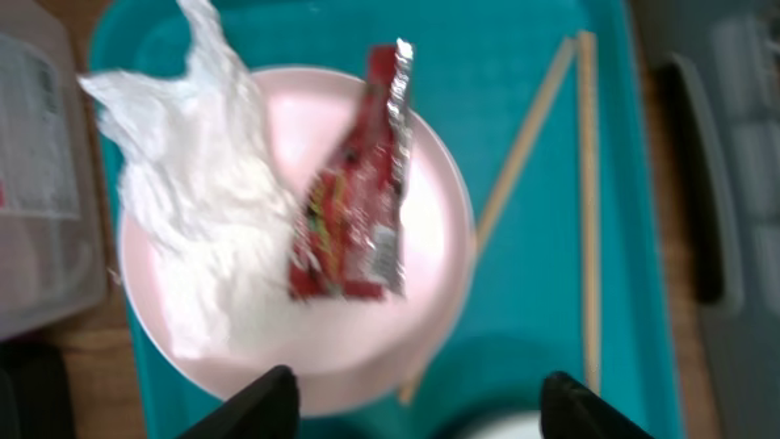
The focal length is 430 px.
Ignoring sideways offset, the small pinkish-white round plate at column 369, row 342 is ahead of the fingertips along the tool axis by 0.127 m.
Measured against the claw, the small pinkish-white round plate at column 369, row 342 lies left.
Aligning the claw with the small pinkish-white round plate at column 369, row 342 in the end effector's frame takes 0.030 m to the left and 0.093 m down.
